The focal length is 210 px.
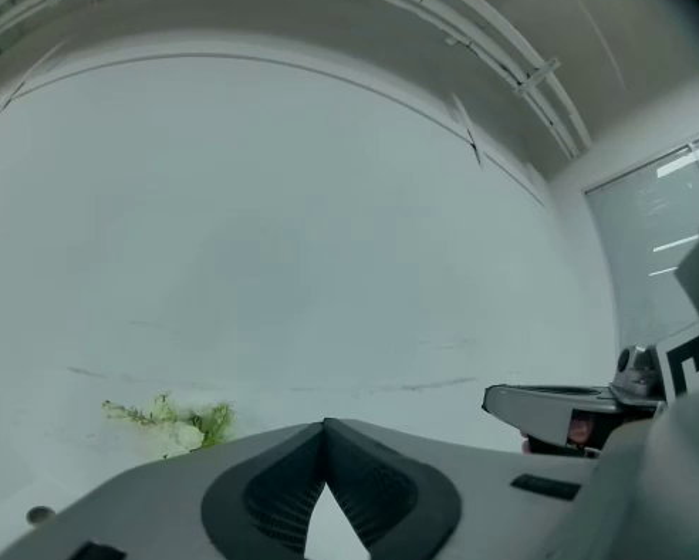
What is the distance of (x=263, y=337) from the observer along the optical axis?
1.304ft

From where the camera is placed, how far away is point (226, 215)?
1.439ft

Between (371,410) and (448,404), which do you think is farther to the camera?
(448,404)

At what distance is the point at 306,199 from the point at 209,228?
0.242 m

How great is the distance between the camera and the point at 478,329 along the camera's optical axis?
2.128 ft

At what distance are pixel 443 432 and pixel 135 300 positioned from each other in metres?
0.834

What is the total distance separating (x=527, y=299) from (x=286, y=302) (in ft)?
3.417

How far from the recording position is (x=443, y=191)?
77.5cm

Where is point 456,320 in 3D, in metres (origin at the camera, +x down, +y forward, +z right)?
(0.117, 0.616, 0.328)

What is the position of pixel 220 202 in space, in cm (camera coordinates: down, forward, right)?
(-18.8, 44.1, -29.2)

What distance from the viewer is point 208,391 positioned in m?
0.324

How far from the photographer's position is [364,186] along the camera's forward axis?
24.27 inches

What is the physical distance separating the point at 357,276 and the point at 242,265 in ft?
0.869

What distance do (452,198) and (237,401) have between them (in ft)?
3.068

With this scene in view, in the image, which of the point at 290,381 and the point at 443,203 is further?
the point at 443,203

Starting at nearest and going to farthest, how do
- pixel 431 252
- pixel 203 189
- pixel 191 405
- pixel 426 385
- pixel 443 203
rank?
1. pixel 191 405
2. pixel 203 189
3. pixel 426 385
4. pixel 431 252
5. pixel 443 203

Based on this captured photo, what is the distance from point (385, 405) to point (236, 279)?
445 millimetres

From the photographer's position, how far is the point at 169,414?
0.729 ft

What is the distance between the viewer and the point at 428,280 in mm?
610

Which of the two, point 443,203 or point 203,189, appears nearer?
point 203,189

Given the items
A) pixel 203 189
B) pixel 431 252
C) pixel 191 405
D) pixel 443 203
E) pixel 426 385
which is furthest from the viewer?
pixel 443 203

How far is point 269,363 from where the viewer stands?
1.269 ft

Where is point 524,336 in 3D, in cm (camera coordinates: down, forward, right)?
(21.6, 77.3, 75.9)
